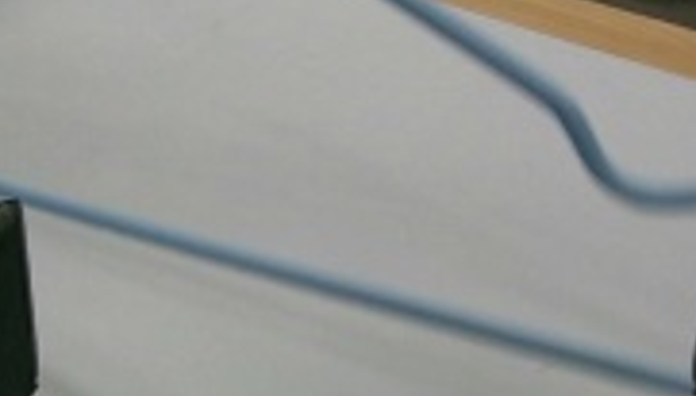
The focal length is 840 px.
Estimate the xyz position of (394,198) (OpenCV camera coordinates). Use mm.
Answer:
(19, 0, 357)

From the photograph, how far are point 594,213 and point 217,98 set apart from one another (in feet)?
0.596

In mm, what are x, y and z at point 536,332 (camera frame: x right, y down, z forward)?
(67, 48, 306)

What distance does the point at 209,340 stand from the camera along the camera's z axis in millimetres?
294

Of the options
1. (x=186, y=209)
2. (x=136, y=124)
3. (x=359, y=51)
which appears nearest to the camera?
(x=186, y=209)

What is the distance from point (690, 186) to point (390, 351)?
6.46 inches

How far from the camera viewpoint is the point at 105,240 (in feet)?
1.076

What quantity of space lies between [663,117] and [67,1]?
32.6cm

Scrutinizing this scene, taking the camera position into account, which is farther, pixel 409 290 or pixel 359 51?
pixel 359 51

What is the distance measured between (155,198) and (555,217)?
16.7 centimetres

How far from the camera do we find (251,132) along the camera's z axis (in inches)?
15.16

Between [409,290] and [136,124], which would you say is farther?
[136,124]

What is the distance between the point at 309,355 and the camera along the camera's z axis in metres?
0.291

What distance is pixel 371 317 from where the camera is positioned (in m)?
0.306

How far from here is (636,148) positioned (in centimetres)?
39.2

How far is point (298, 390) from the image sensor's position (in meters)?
0.280

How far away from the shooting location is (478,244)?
1.111 feet

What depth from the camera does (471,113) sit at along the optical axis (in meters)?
0.407

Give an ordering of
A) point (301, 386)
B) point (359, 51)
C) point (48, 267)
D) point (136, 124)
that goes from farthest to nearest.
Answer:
point (359, 51), point (136, 124), point (48, 267), point (301, 386)

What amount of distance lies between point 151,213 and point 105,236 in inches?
0.86

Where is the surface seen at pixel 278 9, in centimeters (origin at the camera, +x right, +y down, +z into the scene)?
(-4.0, -10.7, 47.4)

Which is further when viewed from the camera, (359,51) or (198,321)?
(359,51)

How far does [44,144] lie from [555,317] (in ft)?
0.761
